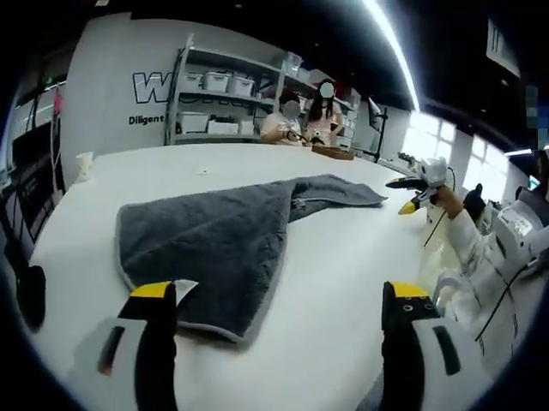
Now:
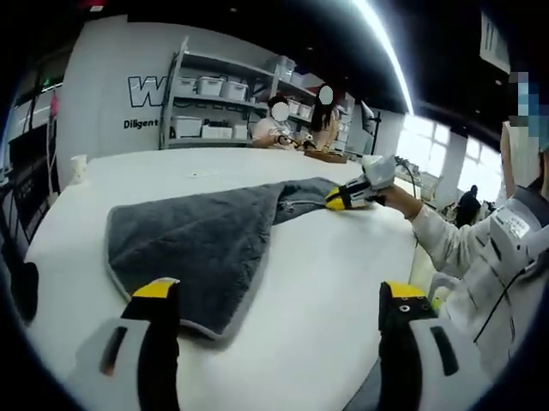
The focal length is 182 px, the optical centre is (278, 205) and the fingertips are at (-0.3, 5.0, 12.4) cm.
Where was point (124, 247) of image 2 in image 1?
[136, 248]
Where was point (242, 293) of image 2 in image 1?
[262, 294]
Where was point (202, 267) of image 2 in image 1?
[220, 268]
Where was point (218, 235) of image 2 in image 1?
[234, 235]
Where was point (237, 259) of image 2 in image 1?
[255, 260]
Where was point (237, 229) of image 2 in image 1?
[253, 229]
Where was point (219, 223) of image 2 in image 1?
[234, 222]
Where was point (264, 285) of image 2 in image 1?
[282, 286]
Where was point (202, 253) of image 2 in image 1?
[218, 253]
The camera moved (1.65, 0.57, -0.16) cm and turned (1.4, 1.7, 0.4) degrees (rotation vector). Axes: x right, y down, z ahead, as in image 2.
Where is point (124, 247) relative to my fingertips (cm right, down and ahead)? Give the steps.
Same point in image 1: (136, 248)
Lens distortion: too large to triangulate
Depth by eye ≈ 17.5 cm
Right of the camera ≈ -20.8 cm
Down from the camera ≈ 5.6 cm
From the fingertips = (right, down, depth) - fingertips = (-20.8, 5.6, 17.5) - (-0.3, 5.0, 12.4) = (-20.5, 0.6, 5.1) cm
Between the fingers? no
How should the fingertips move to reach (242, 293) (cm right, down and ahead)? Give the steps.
Same point in image 1: (262, 294)
Lens distortion: too large to triangulate
Depth by eye ≈ 17.2 cm
Right of the camera ≈ -3.8 cm
Down from the camera ≈ 9.2 cm
From the fingertips = (right, down, depth) - fingertips = (-3.8, 9.2, 17.2) - (-0.3, 5.0, 12.4) = (-3.5, 4.2, 4.8) cm
Between the fingers? no
